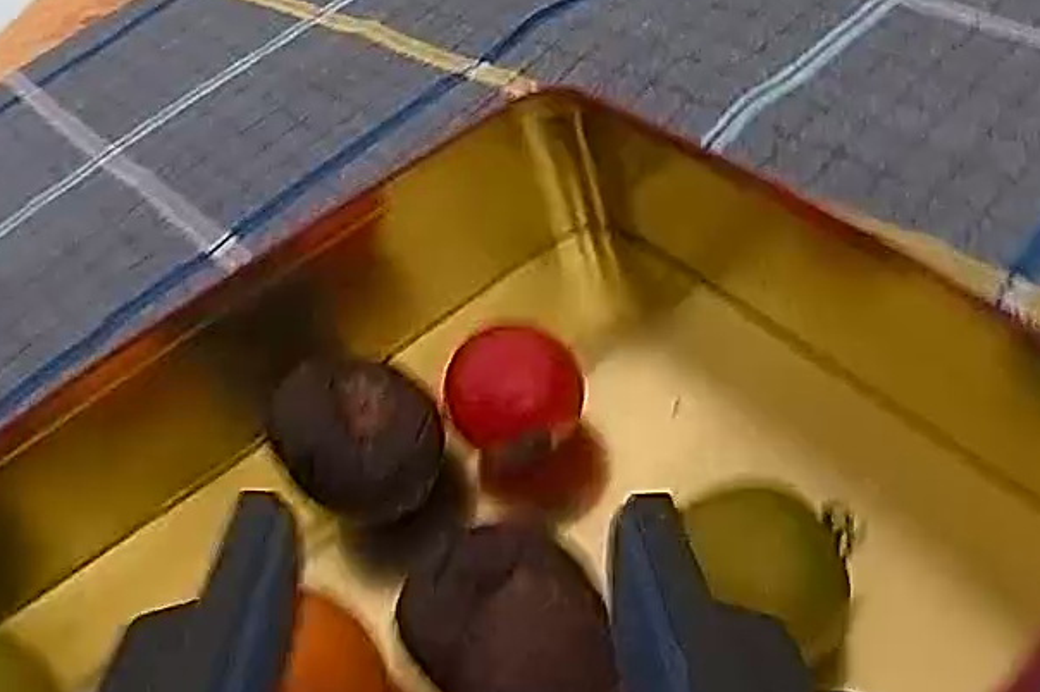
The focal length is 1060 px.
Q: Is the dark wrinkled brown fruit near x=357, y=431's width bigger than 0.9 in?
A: yes
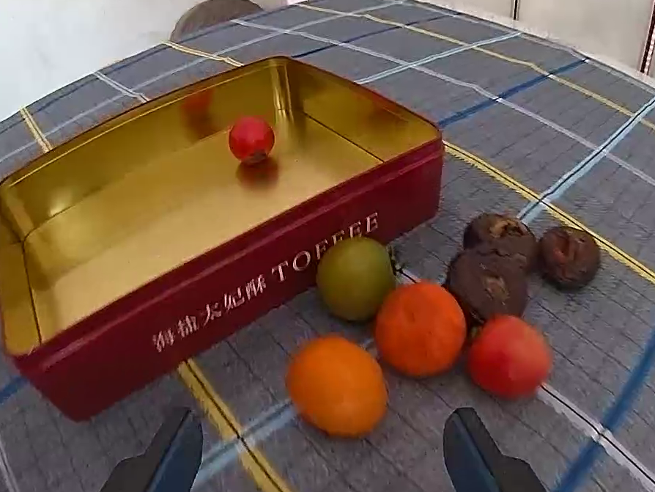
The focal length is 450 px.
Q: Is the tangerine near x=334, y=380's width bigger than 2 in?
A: no
